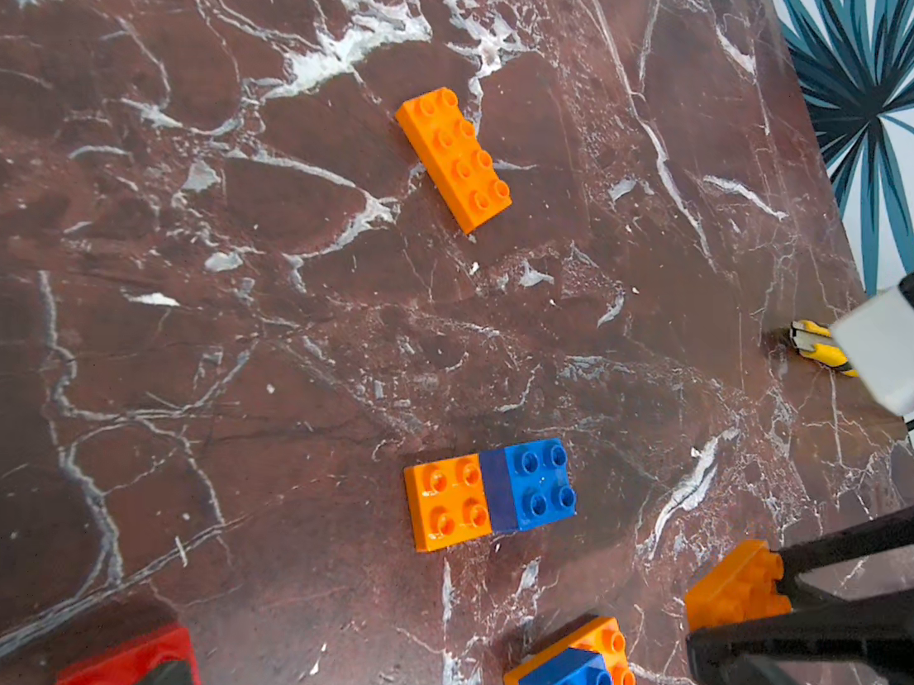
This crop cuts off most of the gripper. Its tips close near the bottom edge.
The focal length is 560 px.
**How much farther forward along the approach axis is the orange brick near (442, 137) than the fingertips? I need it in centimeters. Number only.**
22.3

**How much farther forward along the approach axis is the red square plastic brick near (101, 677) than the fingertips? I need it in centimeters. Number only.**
3.3

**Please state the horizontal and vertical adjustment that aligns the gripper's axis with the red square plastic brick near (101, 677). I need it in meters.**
left 0.094, down 0.045

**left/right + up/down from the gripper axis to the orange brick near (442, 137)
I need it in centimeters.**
left 0.8, up 6.0

